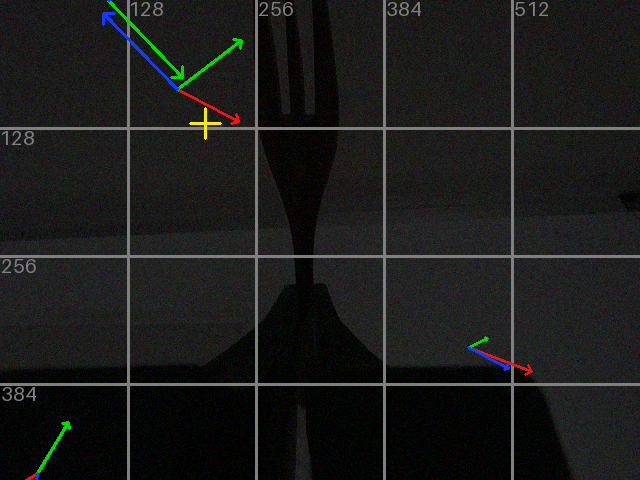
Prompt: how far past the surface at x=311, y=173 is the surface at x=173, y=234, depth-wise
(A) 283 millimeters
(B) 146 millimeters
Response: A

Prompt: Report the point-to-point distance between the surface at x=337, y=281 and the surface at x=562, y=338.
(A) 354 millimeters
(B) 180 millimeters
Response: B

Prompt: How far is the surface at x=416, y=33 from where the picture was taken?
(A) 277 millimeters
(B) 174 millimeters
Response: A

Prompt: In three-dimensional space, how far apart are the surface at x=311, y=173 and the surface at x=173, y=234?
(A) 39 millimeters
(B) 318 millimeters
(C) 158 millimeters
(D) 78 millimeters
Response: B

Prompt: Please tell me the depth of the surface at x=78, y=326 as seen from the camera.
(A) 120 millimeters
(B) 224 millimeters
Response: B

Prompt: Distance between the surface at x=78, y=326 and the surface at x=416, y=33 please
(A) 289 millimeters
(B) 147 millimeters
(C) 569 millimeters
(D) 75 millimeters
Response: A

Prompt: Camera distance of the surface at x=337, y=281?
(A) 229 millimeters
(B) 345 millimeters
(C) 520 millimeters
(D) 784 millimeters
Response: B

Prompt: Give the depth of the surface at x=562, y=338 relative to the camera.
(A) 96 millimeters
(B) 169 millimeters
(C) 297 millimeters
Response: C

